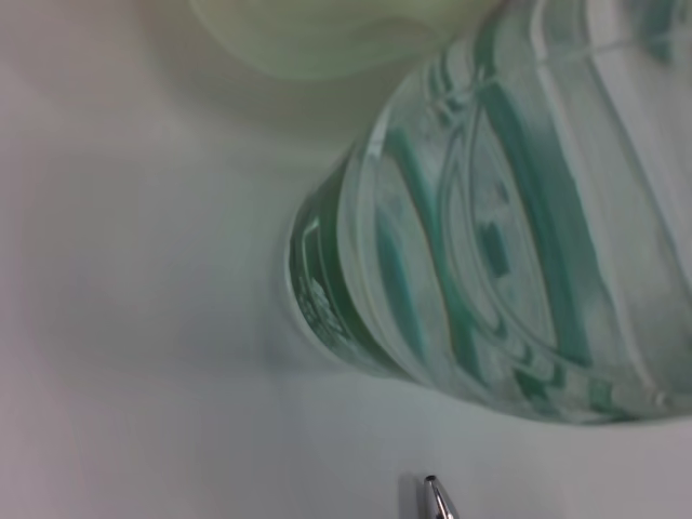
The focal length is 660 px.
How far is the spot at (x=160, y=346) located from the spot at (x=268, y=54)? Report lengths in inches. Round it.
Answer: 4in
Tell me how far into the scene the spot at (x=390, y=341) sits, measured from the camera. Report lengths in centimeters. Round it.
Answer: 10cm
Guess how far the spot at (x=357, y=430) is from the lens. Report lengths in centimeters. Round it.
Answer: 19cm
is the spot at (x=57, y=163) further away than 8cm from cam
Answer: yes
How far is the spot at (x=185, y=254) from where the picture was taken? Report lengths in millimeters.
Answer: 183mm
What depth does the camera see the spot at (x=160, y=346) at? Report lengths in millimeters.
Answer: 180mm
